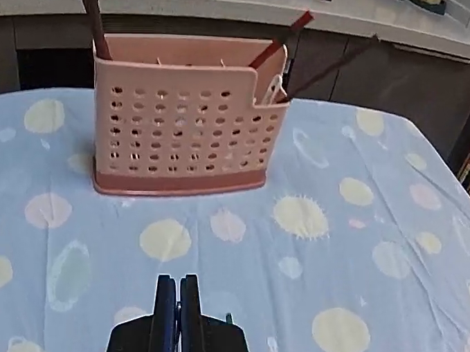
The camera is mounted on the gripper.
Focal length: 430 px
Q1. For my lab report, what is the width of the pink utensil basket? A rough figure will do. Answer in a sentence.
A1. Side to side, the width of the pink utensil basket is about 18 cm.

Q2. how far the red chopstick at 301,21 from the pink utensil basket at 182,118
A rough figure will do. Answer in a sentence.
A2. The estimated distance from the pink utensil basket at 182,118 to the red chopstick at 301,21 is 14 cm.

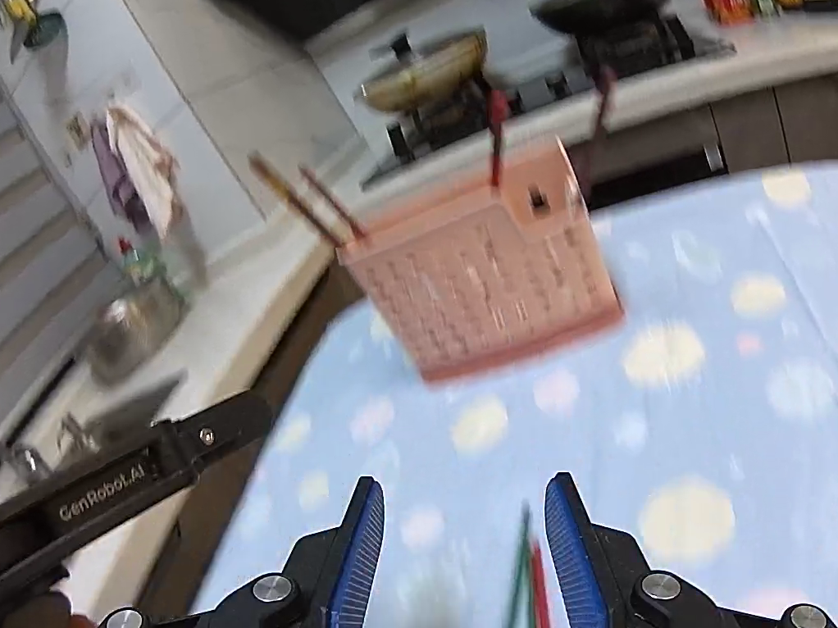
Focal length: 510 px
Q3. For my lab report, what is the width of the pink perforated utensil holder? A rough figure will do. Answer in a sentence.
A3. Side to side, the width of the pink perforated utensil holder is about 18 cm.

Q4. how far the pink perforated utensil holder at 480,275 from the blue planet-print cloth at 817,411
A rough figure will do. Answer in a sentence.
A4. The estimated distance from the blue planet-print cloth at 817,411 to the pink perforated utensil holder at 480,275 is 25 cm.

